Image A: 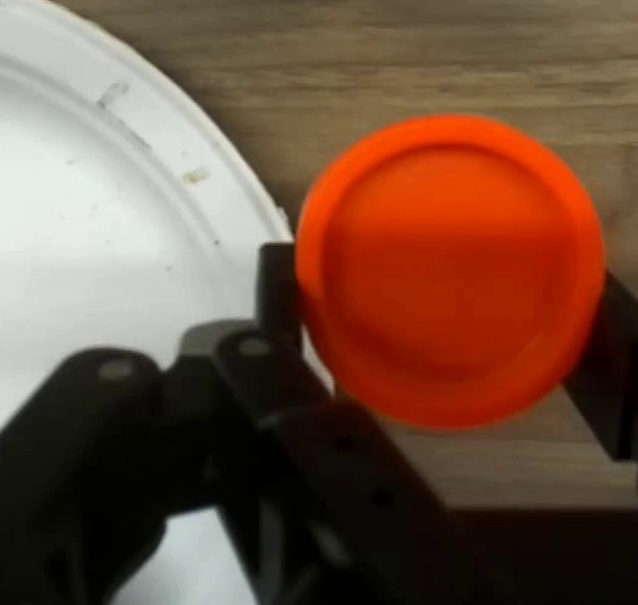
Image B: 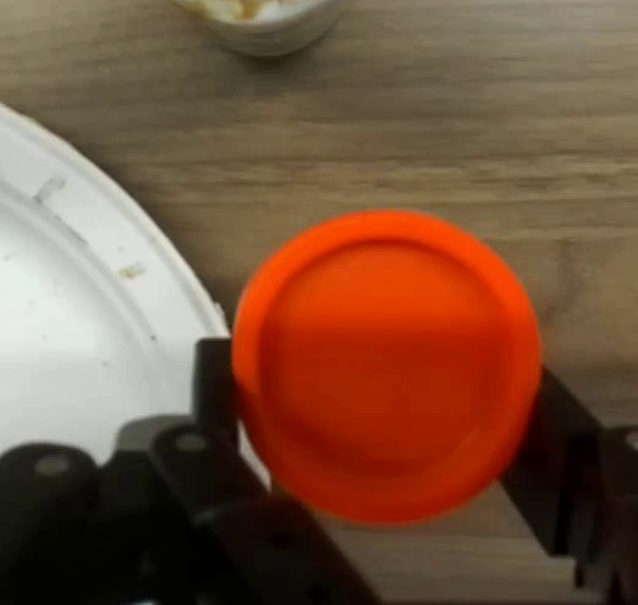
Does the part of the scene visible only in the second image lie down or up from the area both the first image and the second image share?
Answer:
up
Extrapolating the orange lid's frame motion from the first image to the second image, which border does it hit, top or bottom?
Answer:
bottom
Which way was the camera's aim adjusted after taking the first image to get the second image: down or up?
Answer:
up
